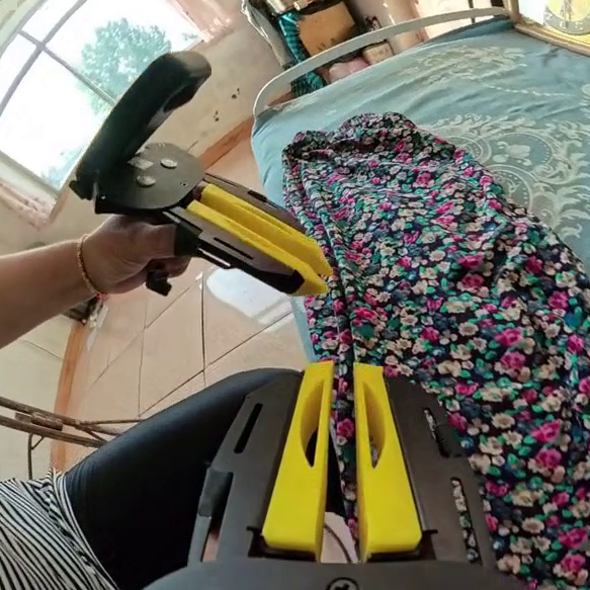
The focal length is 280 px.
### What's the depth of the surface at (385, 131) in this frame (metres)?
0.344 metres

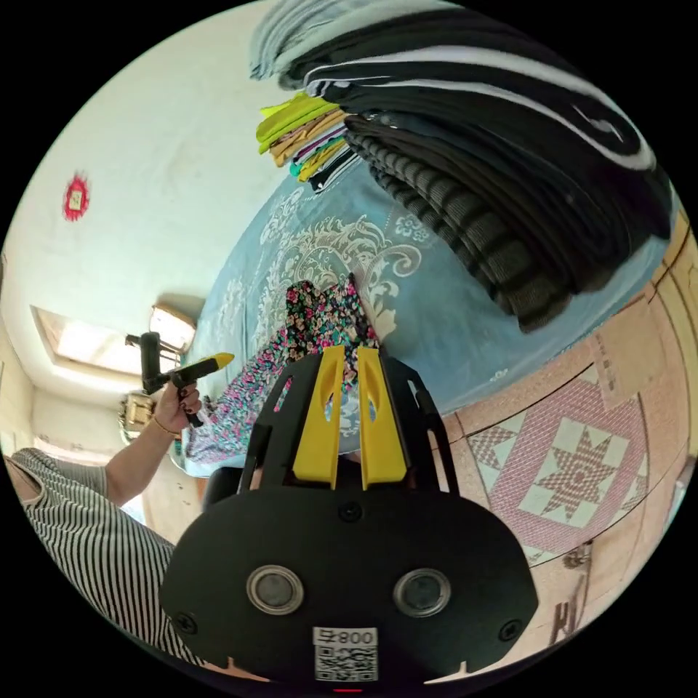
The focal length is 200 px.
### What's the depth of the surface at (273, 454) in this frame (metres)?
0.063 metres

